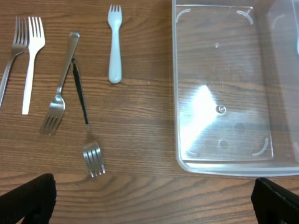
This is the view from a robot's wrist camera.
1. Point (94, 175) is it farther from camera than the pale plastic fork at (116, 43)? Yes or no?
no
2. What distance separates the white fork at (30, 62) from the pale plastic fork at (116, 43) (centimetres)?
Around 15.0 cm.
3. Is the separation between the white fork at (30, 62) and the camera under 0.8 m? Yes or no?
yes
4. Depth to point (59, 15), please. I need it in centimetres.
I'd say 37.5 cm.
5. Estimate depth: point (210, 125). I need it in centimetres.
Looks like 32.9 cm.
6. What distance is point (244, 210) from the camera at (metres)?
Depth: 0.299 m.
